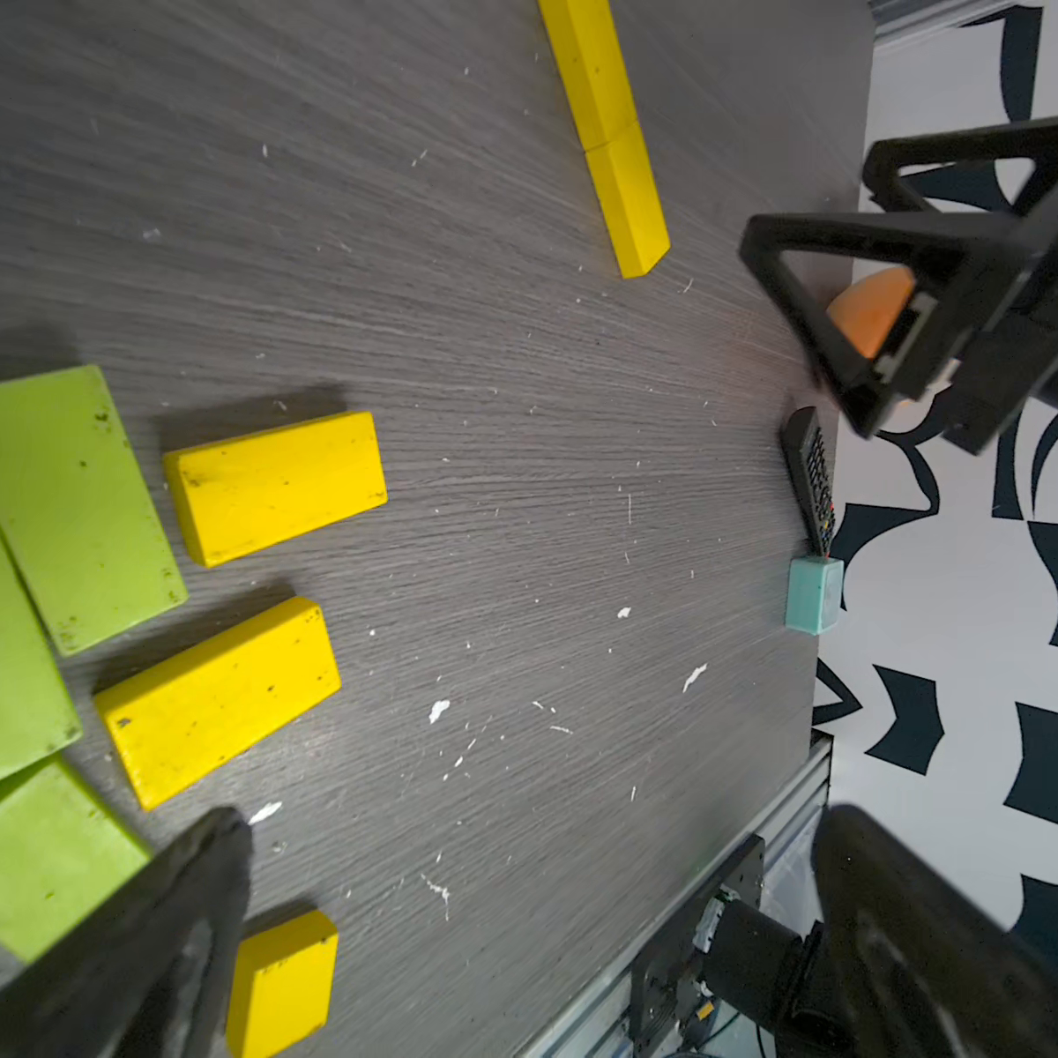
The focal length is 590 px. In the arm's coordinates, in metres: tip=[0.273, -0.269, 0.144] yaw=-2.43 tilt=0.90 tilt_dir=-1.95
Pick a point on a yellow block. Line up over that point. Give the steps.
Yellow block: pixel (268, 487)
Going straight down, the gripper lands at: (230, 672)
Offset right in the image ≈ 0.013 m
Offset up in the image ≈ 0.050 m
Image right, in the arm's axes = (cos(yaw), sin(yaw)) = (cos(-2.43), sin(-2.43)) = (-0.757, -0.653)
Image up, in the arm's axes = (-sin(yaw), cos(yaw)) = (0.653, -0.757)
Move = offset right · image right + offset up · image up = 0.013 · (-0.757, -0.653) + 0.050 · (0.653, -0.757) = (0.023, -0.046) m
Goal = tip + move = (0.273, -0.269) + (0.023, -0.046) = (0.296, -0.315) m
Distance to move = √(0.023² + (-0.046)²) = 0.051 m
Already lined up (within 0.02 m)? 0.051 ≥ 0.02, so no
